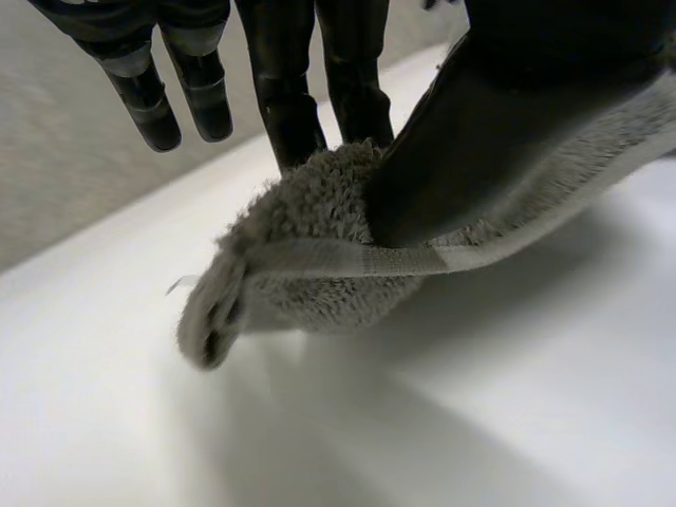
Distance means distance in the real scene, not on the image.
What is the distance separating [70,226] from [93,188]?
63mm

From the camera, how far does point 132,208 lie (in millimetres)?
611

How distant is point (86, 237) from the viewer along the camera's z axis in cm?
56.2

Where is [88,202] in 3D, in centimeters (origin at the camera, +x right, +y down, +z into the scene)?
(-36.5, -8.0, 59.9)

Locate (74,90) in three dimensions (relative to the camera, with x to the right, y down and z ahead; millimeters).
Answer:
(-361, -228, 560)

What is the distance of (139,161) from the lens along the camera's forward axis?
2.066ft

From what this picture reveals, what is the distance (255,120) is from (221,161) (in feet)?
0.354

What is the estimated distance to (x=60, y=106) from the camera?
0.554 meters

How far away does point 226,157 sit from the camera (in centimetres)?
68.9

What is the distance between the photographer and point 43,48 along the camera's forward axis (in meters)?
0.532

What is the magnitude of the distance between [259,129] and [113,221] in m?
0.294

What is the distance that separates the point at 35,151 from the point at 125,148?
11.1 centimetres

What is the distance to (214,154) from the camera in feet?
2.293

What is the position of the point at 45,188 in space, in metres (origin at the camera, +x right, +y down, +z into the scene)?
(-0.403, -0.094, 0.564)

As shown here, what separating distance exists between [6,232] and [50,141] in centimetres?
13.6

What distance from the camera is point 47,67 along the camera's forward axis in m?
0.537

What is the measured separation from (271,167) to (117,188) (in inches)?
9.45

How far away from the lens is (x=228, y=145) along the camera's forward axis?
0.709 meters
